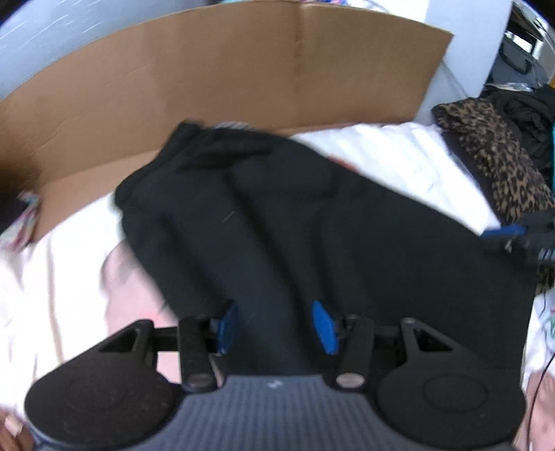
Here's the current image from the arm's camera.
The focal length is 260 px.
What's the camera depth reading for the spot at pixel (272, 51), in centimeters?
=> 30.4
The spot at pixel (433, 196): more than 20 cm from the lens or not? Return a boolean.
=> True
Between the spot at pixel (311, 429) and the spot at pixel (106, 156), how much farther out is the latter, in centimeters?
=> 35.0
Determine the distance from the spot at pixel (311, 429) to the spot at pixel (302, 100). (Unit: centimeters)
=> 45.5
how far away is the spot at pixel (143, 298) from the camera in this shot
(Unit: centimeters)
=> 23.0
From this vantage point, how far off is the spot at pixel (302, 100), in centimeters?
=> 39.1
